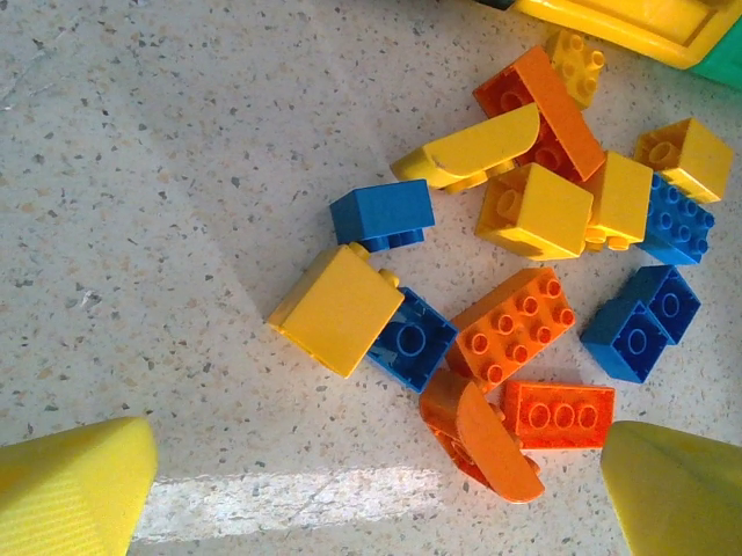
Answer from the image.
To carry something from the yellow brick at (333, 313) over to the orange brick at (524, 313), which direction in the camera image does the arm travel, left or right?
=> right
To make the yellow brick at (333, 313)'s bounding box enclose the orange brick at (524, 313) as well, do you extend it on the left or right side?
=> right
